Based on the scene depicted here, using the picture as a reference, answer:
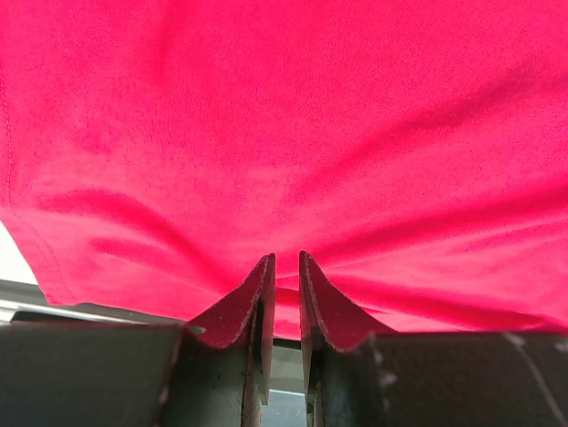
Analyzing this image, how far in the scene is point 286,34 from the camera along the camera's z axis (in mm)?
134

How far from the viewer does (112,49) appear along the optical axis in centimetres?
14.2

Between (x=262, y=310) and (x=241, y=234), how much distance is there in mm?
132

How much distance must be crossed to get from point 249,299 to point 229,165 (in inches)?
3.94

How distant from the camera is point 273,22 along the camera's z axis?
132 mm

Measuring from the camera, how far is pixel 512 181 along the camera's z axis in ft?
0.577

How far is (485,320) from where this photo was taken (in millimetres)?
273

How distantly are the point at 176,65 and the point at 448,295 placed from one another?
0.752 ft

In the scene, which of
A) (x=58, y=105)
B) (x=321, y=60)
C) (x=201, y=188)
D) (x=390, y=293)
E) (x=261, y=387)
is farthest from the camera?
(x=390, y=293)

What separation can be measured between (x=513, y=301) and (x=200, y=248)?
226 millimetres

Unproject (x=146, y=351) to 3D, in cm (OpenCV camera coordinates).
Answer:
(-1.2, 1.3, 3.2)

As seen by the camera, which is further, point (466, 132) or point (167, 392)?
point (466, 132)

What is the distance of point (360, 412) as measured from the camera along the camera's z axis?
4.2cm

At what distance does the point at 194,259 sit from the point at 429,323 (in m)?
0.197

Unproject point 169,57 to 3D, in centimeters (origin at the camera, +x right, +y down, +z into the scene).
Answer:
(-4.6, -6.2, 14.3)

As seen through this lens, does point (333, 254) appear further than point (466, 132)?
Yes

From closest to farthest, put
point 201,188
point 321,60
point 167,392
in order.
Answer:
1. point 167,392
2. point 321,60
3. point 201,188

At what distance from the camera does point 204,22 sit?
0.133 metres

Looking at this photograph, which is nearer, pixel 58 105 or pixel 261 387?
pixel 261 387

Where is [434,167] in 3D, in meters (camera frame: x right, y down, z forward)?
(0.073, -0.023, 0.173)

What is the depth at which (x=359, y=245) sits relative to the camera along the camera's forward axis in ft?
0.714

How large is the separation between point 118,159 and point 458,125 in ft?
0.539

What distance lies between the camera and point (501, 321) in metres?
0.273
